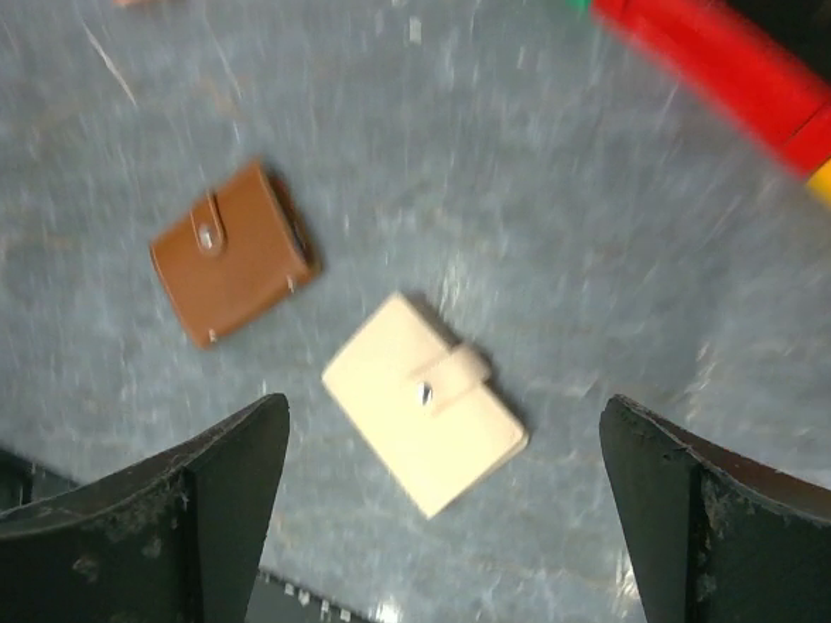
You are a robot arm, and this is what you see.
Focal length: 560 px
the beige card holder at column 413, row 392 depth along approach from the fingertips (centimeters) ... 9
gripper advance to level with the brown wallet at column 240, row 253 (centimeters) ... 18
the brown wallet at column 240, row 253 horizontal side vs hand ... left
